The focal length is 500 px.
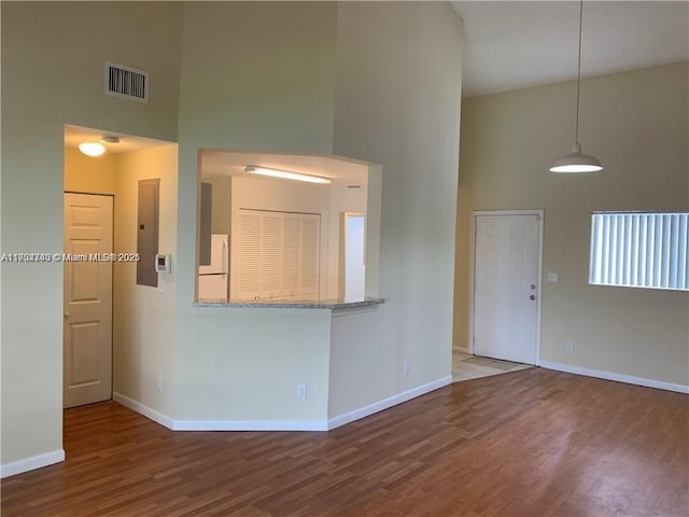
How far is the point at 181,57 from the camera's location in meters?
3.74

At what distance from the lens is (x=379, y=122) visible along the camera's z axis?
4258 mm

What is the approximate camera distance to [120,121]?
3.51 m

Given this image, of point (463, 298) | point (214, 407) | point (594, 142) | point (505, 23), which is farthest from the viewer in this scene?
point (463, 298)

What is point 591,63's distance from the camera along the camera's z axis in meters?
5.43

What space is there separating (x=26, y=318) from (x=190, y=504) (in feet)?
5.11

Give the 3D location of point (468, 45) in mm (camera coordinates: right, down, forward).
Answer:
(1346, -2301, 5398)

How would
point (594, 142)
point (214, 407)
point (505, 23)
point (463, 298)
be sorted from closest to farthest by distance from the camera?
1. point (214, 407)
2. point (505, 23)
3. point (594, 142)
4. point (463, 298)

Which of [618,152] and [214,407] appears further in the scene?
[618,152]

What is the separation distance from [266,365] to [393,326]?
4.18ft

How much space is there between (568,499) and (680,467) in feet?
3.64

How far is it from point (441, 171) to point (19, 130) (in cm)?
365

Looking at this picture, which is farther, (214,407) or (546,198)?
(546,198)

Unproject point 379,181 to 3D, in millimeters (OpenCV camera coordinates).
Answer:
(305, -671, 4348)

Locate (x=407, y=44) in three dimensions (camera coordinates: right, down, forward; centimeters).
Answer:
(57, -193, 450)

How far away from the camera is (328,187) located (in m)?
6.71

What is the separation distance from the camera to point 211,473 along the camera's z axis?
3.20m

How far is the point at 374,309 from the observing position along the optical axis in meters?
4.35

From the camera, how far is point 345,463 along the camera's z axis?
3.40 m

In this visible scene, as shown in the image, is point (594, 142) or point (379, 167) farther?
point (594, 142)

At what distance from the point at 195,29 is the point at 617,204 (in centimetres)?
469

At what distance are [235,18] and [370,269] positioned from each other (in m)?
2.29

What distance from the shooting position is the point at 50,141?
319 centimetres
